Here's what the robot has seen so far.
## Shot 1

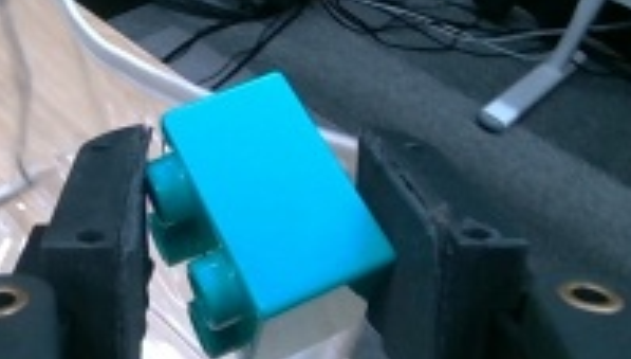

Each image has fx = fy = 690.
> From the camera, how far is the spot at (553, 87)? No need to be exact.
~1.9 meters
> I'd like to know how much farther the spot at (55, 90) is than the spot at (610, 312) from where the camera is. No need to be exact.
~0.4 meters
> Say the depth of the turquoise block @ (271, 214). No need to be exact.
~0.1 meters
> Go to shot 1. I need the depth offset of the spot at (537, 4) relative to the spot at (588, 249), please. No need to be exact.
~0.6 meters
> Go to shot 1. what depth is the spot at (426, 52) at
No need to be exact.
~1.9 meters
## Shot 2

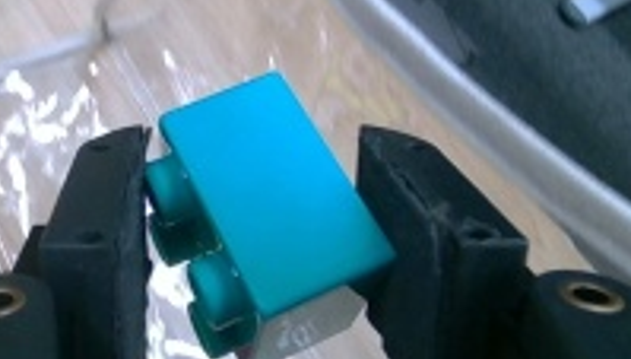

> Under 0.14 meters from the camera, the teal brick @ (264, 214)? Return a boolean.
true
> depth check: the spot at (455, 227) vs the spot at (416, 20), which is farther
the spot at (416, 20)
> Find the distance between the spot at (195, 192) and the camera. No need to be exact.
~0.1 meters
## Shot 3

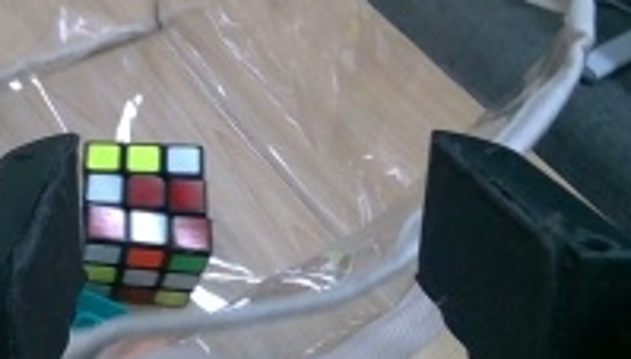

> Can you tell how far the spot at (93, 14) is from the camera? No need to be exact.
~0.4 meters
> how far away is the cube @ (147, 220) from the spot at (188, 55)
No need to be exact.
~0.2 meters
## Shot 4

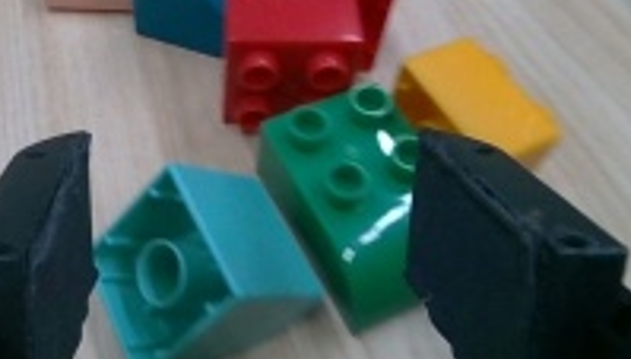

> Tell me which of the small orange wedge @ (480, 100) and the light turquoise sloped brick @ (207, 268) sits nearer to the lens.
the light turquoise sloped brick
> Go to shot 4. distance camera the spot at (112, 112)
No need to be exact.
~0.2 meters
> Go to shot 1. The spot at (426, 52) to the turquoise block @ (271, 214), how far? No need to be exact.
~1.8 meters
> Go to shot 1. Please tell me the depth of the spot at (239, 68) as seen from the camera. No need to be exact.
~1.6 meters
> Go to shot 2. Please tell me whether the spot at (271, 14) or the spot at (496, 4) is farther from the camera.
the spot at (496, 4)
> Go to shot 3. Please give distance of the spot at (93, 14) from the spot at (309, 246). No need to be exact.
~0.2 meters
